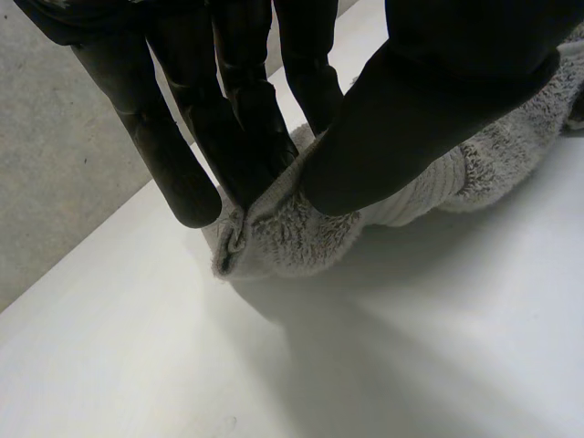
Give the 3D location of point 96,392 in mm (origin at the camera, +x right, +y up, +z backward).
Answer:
(-172, -150, -311)

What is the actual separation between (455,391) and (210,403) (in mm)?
164

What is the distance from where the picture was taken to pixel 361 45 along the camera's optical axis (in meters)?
0.662

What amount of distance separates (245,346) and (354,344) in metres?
0.086

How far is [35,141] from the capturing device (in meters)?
0.585

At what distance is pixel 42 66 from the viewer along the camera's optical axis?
1.861 ft

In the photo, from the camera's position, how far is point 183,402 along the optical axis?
0.264 meters

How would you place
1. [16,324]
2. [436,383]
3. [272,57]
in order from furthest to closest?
[272,57] > [16,324] > [436,383]

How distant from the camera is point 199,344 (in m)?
0.295

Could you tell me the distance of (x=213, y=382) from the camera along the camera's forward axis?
26.5cm

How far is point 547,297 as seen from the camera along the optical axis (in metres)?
0.221

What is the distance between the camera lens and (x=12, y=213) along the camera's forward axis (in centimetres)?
59.1

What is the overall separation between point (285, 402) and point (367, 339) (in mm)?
68

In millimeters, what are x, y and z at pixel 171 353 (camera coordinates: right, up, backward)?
(-103, -112, -302)

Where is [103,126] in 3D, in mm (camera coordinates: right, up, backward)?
(-337, 171, -634)

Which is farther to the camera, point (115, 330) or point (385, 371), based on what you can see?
point (115, 330)

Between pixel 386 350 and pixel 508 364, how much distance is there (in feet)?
0.228

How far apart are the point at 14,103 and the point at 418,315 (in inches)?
26.04

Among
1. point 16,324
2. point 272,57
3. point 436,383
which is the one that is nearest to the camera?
point 436,383

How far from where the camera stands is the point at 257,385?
25.0 cm

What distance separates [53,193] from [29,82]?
7.11 inches
